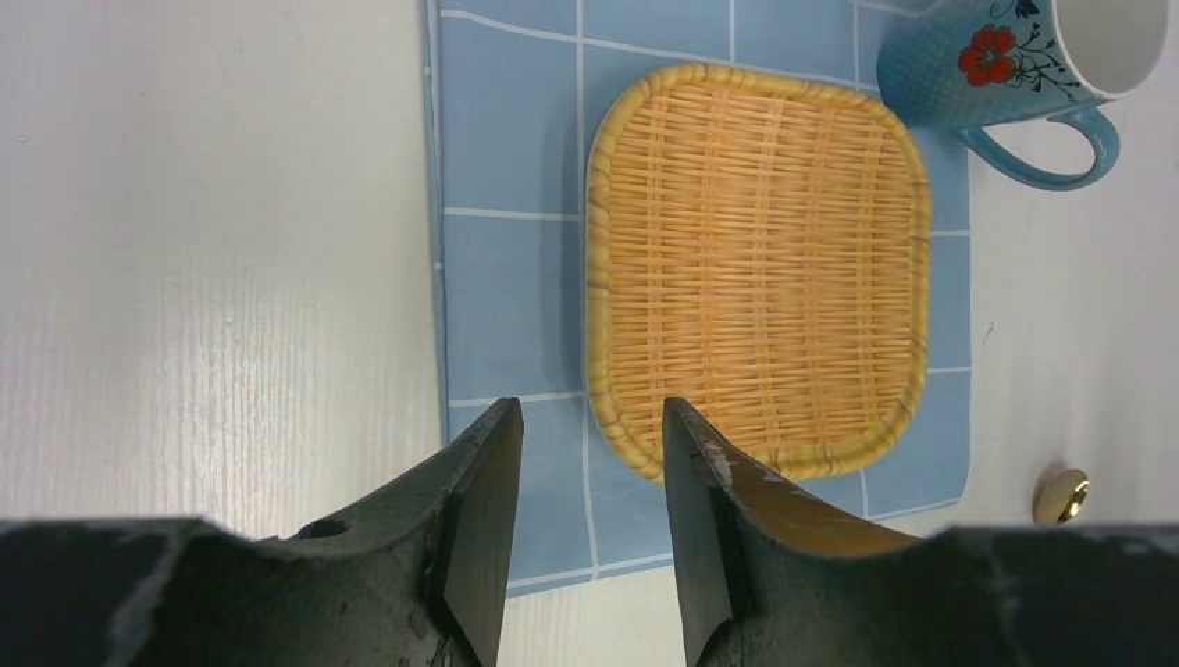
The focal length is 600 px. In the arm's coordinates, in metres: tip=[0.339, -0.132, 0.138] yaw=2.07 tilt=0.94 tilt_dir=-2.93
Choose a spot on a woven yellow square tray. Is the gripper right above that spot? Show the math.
Woven yellow square tray: pixel (759, 184)
Going straight down, the gripper lands at: (493, 379)
Gap right in the picture ≈ 0.133 m
Gap up in the picture ≈ 0.094 m
Picture right, in the arm's axes = (cos(yaw), sin(yaw)) = (cos(2.07), sin(2.07)) = (-0.479, 0.878)
Picture up, in the arm's axes = (-sin(yaw), cos(yaw)) = (-0.878, -0.479)
Move = gap right × picture right + gap up × picture up = 0.133 × (-0.479, 0.878) + 0.094 × (-0.878, -0.479) = (-0.146, 0.072) m
New position = tip + move = (0.339, -0.132) + (-0.146, 0.072) = (0.193, -0.060) m
Length of the move = √((-0.146)² + 0.072²) = 0.163 m
Lined up (within 0.02 m)? 0.163 ≥ 0.02, so no
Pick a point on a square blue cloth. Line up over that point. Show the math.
Square blue cloth: pixel (534, 68)
Going straight down, the gripper lands at: (493, 379)
Gap right in the picture ≈ 0.019 m
Gap up in the picture ≈ 0.138 m
Picture right, in the arm's axes = (cos(yaw), sin(yaw)) = (cos(2.07), sin(2.07)) = (-0.479, 0.878)
Picture up, in the arm's axes = (-sin(yaw), cos(yaw)) = (-0.878, -0.479)
Move = gap right × picture right + gap up × picture up = 0.019 × (-0.479, 0.878) + 0.138 × (-0.878, -0.479) = (-0.130, -0.049) m
New position = tip + move = (0.339, -0.132) + (-0.130, -0.049) = (0.209, -0.181) m
Length of the move = √((-0.130)² + (-0.049)²) = 0.139 m
Lined up before moving (within 0.02 m)? 0.139 ≥ 0.02, so no
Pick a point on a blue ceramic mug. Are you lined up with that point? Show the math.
Blue ceramic mug: pixel (996, 61)
Going straight down, the gripper lands at: (493, 379)
Gap right in the picture ≈ 0.212 m
Gap up in the picture ≈ 0.140 m
Picture right, in the arm's axes = (cos(yaw), sin(yaw)) = (cos(2.07), sin(2.07)) = (-0.479, 0.878)
Picture up, in the arm's axes = (-sin(yaw), cos(yaw)) = (-0.878, -0.479)
Move = gap right × picture right + gap up × picture up = 0.212 × (-0.479, 0.878) + 0.140 × (-0.878, -0.479) = (-0.224, 0.119) m
New position = tip + move = (0.339, -0.132) + (-0.224, 0.119) = (0.115, -0.013) m
Length of the move = √((-0.224)² + 0.119²) = 0.254 m
Lined up (within 0.02 m)? 0.254 ≥ 0.02, so no
